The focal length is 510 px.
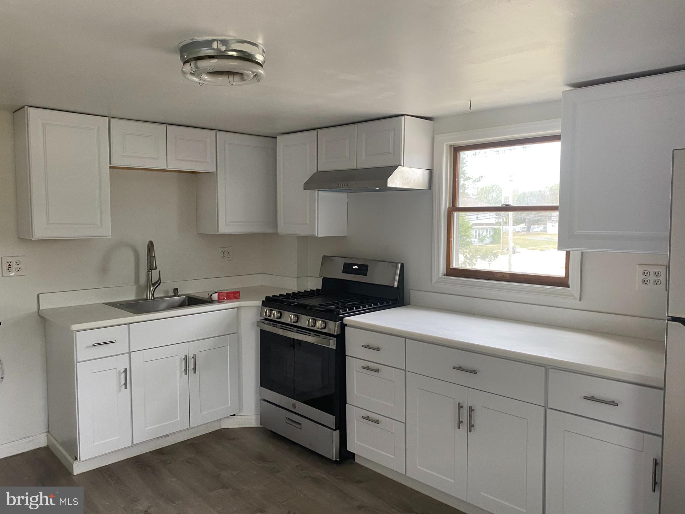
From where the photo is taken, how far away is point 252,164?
404 centimetres

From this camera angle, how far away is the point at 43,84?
248 cm

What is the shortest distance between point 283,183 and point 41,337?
6.46ft

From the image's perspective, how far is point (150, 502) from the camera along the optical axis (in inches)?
108

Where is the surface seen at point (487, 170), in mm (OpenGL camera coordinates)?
(913, 546, -3227)

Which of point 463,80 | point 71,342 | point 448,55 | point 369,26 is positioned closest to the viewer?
point 369,26

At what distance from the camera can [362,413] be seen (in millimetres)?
3078

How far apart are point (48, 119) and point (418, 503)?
3.03 meters

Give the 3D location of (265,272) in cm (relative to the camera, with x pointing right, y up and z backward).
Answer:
(-70, -14, -464)

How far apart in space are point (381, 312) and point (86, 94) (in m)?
2.09

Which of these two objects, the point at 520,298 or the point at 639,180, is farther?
the point at 520,298

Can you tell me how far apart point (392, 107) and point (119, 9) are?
1.72m

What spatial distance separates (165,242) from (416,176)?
200 cm

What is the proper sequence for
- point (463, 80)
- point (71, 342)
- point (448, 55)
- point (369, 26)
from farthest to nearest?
1. point (71, 342)
2. point (463, 80)
3. point (448, 55)
4. point (369, 26)

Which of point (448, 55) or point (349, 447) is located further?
point (349, 447)

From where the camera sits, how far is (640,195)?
224cm

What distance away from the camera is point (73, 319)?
3.05 m

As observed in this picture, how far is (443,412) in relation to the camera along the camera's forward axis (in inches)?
105

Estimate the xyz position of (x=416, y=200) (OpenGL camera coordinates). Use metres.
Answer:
(0.51, 0.39, -3.51)

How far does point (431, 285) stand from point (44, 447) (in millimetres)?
2786

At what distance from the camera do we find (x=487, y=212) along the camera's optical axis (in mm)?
3219

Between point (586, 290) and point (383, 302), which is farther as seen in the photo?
point (383, 302)

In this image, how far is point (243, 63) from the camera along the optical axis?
6.31 ft
